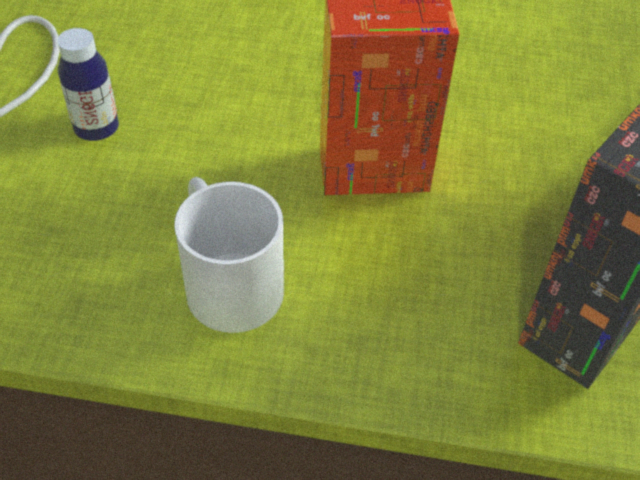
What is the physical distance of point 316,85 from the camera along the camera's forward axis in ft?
2.792

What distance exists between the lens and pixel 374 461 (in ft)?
4.488

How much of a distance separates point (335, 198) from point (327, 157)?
0.049 m

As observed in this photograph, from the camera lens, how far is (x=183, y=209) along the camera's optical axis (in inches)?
24.73

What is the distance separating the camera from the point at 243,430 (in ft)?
4.580

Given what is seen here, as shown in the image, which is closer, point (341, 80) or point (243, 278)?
point (243, 278)

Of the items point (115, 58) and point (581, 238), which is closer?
point (581, 238)

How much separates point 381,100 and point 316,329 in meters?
0.188

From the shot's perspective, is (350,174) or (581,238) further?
(350,174)

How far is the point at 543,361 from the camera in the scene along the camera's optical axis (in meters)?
0.656

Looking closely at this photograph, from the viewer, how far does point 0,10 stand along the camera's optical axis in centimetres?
91.5

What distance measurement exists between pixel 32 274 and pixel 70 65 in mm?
183

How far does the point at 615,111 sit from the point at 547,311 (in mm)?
311

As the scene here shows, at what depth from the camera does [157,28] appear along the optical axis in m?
0.902

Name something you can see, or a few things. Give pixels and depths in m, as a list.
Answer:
- mug [226, 236]: 0.690 m

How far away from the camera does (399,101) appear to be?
0.677 meters

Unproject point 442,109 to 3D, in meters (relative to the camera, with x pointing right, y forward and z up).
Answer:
(0.099, 0.686, 0.105)

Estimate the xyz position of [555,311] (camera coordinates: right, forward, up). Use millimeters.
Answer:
(169, 611, -51)
